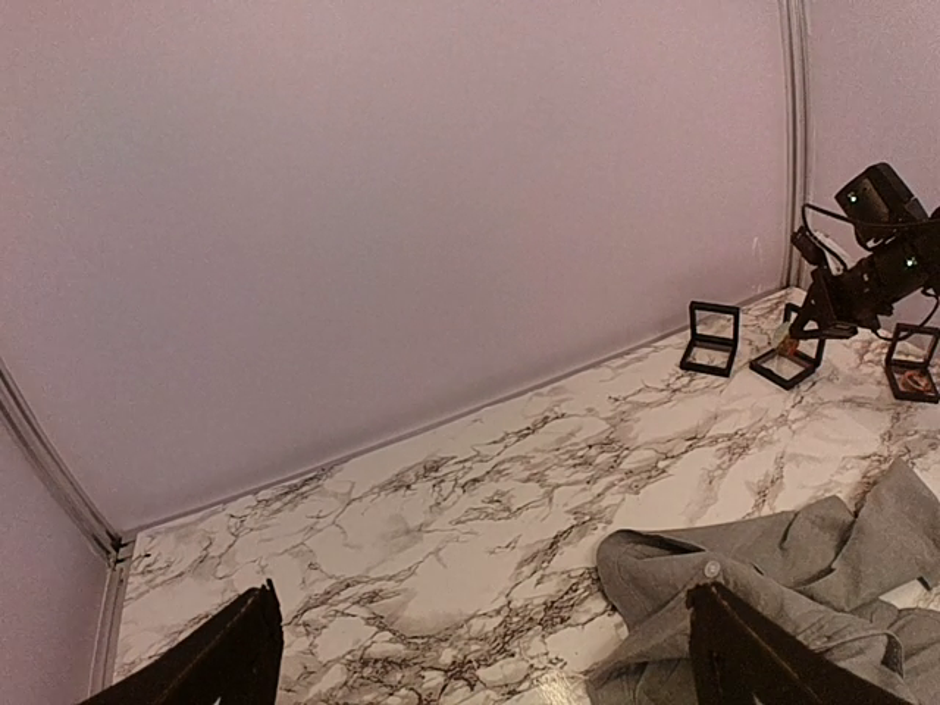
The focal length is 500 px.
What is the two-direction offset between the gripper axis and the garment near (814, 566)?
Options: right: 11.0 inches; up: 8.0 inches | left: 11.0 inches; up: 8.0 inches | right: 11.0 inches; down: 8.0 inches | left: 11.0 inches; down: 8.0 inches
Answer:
right: 11.0 inches; down: 8.0 inches
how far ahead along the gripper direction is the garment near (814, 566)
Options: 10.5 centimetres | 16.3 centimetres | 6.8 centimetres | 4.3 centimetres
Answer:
16.3 centimetres
